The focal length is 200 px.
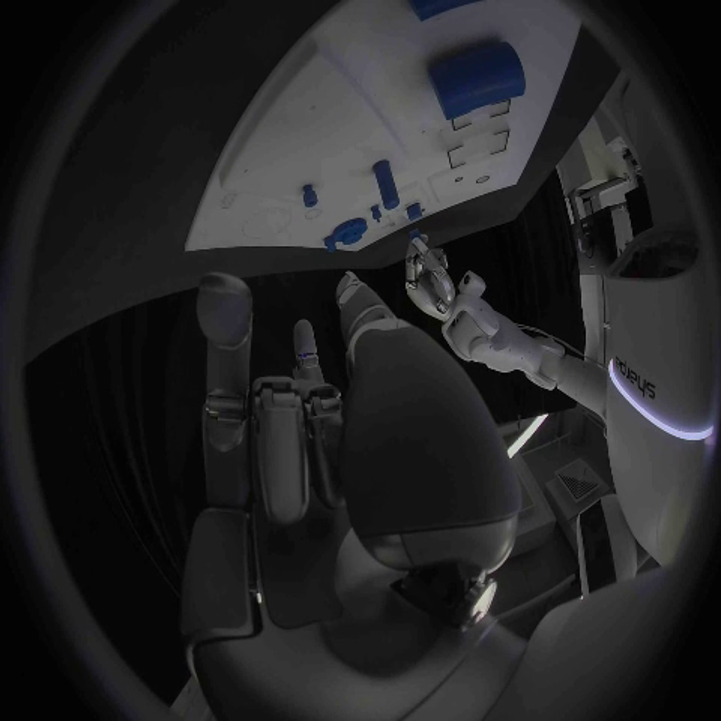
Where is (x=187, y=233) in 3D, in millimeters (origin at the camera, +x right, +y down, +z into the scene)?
(-185, -111, 158)

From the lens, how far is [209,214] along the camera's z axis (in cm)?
14.6

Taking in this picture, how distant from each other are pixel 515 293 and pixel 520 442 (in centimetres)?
111.8

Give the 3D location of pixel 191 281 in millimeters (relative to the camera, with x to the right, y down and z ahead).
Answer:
(-270, -102, 256)

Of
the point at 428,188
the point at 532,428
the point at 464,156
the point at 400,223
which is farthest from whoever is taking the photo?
the point at 532,428

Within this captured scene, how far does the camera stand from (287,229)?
252 mm

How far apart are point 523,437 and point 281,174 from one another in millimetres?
2218

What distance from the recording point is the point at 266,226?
222 mm

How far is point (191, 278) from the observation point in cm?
24.7

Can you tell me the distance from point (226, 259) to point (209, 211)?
0.402 ft

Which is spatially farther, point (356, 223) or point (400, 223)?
point (400, 223)

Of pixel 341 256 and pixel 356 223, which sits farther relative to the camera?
pixel 341 256

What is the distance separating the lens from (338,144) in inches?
4.80

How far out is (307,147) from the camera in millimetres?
115

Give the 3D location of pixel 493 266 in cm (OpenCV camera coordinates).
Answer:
(92.1, -49.6, 110.8)

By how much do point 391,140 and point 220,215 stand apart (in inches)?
6.82

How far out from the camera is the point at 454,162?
0.160 meters

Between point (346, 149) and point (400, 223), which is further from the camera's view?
point (400, 223)

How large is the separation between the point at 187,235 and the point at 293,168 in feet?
0.462

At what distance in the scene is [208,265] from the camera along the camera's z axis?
23.9 centimetres

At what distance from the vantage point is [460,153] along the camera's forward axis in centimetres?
15.1

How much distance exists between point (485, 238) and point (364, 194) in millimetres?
1315

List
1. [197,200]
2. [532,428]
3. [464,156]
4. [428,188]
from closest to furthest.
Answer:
[197,200], [464,156], [428,188], [532,428]
